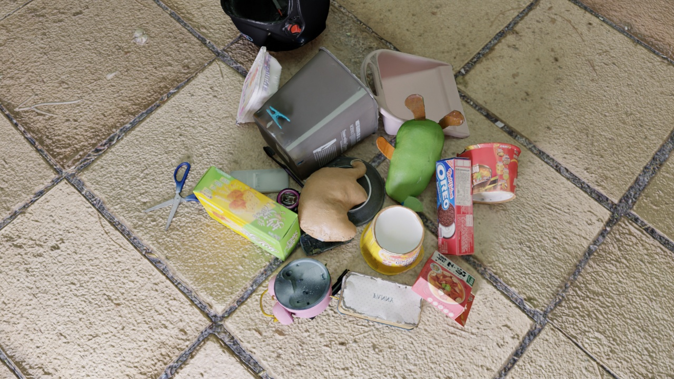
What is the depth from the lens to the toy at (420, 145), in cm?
107.3
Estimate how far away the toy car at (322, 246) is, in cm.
105.4
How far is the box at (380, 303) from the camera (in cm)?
98.8
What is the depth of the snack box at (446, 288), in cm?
98.4
